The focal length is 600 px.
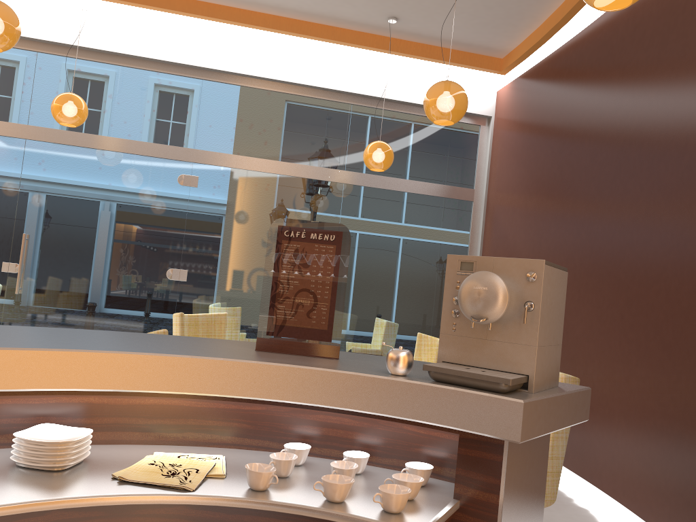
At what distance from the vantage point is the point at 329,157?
263 inches

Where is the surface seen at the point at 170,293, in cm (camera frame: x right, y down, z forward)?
(-186, 34, 630)

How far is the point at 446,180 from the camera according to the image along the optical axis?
6.95 m

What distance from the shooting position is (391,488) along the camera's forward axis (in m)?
1.41

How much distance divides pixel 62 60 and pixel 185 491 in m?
6.00

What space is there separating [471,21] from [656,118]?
7.73 feet

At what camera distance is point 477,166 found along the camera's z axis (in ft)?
23.0

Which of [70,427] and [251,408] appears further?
[251,408]

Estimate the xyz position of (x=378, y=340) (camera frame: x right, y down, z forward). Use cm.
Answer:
(34, 89, 673)

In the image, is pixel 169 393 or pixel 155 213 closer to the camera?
pixel 169 393

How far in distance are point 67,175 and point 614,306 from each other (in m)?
5.24

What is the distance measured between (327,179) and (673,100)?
3633 mm

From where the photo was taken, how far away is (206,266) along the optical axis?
20.9ft

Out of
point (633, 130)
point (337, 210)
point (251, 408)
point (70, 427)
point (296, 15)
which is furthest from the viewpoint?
point (337, 210)

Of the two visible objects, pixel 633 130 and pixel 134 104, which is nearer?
pixel 633 130

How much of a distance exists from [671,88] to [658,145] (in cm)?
37

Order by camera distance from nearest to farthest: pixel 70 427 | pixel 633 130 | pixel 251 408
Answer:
pixel 70 427, pixel 251 408, pixel 633 130

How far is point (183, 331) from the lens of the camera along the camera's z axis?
464 cm

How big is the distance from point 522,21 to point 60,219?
4922 mm

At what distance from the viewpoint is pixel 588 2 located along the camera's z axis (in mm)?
2323

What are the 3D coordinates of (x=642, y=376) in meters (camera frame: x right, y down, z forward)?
(1.90, 0.74, 3.88)

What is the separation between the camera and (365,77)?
670cm

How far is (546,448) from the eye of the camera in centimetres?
176
